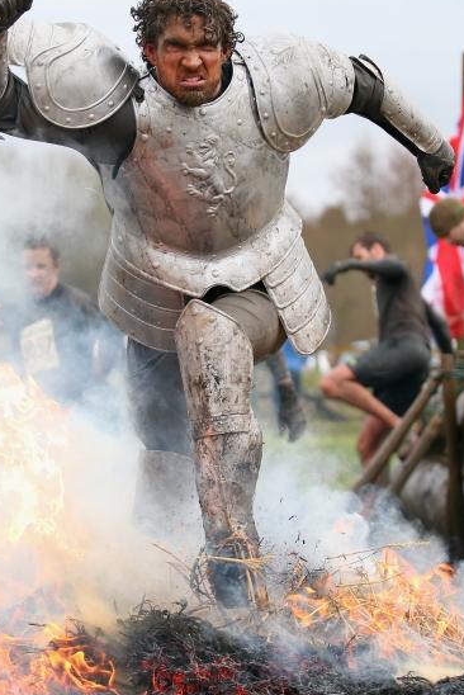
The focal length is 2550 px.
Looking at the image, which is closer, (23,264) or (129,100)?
(129,100)

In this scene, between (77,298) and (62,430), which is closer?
(62,430)

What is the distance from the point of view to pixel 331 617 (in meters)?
8.05

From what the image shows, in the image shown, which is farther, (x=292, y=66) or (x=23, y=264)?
(x=23, y=264)

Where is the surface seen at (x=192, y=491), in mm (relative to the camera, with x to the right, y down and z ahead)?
(-151, 543, 9613)

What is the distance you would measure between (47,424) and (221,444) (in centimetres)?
153

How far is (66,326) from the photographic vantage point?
1349 centimetres

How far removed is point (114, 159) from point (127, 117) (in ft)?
0.86

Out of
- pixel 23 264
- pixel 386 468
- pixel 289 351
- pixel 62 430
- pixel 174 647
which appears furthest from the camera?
pixel 289 351

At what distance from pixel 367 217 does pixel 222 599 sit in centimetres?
5127

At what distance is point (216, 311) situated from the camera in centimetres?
816

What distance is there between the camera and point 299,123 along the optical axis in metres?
8.41

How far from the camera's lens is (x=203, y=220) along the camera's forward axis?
833 cm

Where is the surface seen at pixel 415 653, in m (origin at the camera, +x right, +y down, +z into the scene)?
(0.58, 0.96, 8.02)

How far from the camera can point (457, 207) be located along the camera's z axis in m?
14.5

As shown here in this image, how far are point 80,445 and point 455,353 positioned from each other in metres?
4.61

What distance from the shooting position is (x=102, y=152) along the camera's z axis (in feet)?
26.7

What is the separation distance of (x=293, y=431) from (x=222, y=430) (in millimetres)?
3470

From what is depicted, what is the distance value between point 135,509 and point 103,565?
1.15 m

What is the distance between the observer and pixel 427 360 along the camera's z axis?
1677cm

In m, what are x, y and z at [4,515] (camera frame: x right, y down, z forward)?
(-0.76, 0.56, 8.48)

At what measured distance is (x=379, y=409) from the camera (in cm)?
1665

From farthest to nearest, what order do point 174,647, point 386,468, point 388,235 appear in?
point 388,235, point 386,468, point 174,647
